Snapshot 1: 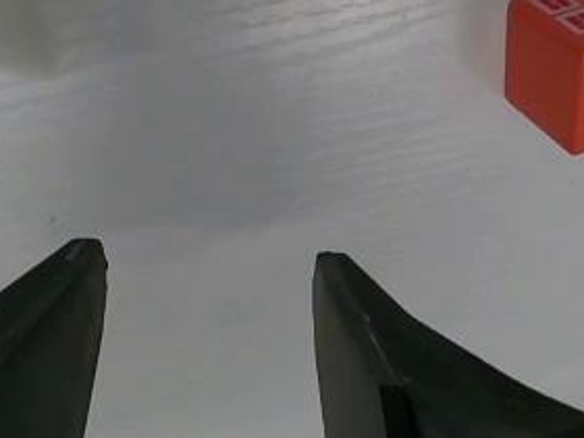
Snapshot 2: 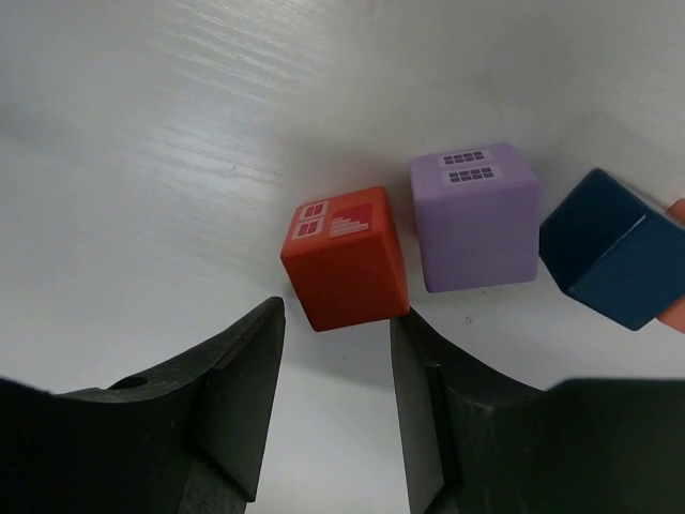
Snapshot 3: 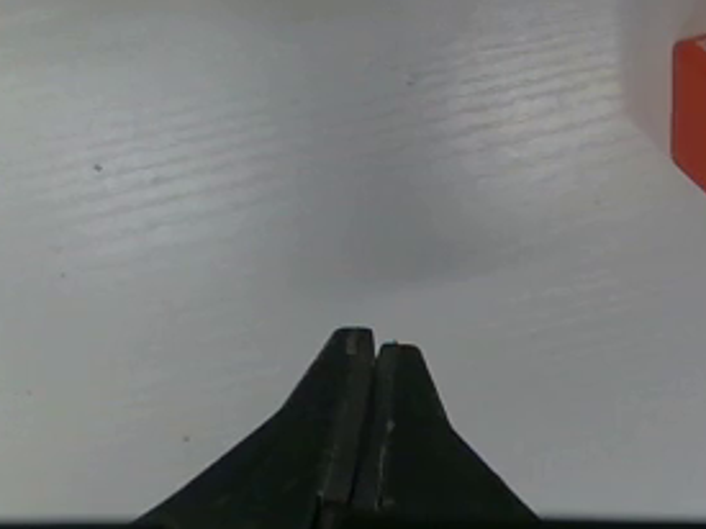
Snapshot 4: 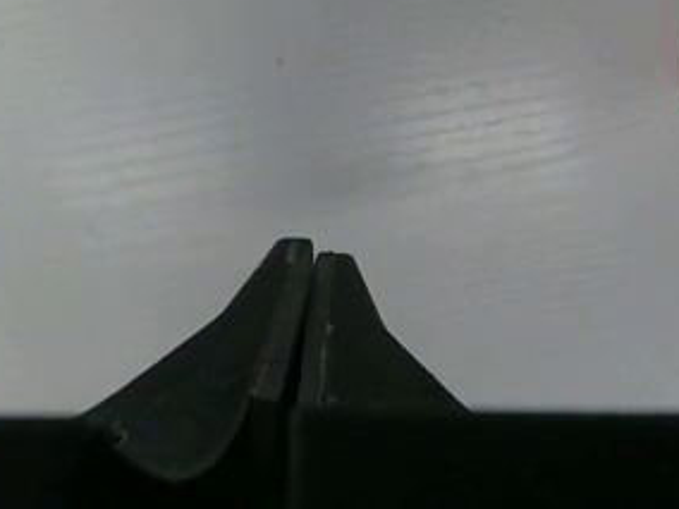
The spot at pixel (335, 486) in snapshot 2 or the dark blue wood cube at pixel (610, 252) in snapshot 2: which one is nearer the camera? the dark blue wood cube at pixel (610, 252) in snapshot 2
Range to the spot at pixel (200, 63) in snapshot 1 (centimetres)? about 18.0 cm
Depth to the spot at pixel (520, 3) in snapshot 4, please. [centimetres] about 24.8 cm
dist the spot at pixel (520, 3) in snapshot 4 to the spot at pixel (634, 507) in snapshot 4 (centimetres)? about 23.1 cm
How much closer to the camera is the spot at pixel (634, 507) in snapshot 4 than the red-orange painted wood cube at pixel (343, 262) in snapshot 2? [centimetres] 7.7 cm
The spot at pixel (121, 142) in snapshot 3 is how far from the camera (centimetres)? about 19.4 cm
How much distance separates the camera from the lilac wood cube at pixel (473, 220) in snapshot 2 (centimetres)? about 10.5 cm
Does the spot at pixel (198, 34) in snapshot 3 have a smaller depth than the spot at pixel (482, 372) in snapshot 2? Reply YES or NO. NO
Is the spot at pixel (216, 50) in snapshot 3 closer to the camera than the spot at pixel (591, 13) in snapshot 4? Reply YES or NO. YES
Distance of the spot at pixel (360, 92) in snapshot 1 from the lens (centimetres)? about 20.0 cm
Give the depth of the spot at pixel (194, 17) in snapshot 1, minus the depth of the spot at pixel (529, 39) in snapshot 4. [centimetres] -8.2 cm
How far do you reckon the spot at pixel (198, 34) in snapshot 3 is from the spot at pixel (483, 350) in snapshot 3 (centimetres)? about 10.2 cm
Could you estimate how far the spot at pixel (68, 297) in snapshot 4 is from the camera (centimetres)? about 26.2 cm
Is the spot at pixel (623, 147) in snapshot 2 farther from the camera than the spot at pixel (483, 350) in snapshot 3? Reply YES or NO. NO
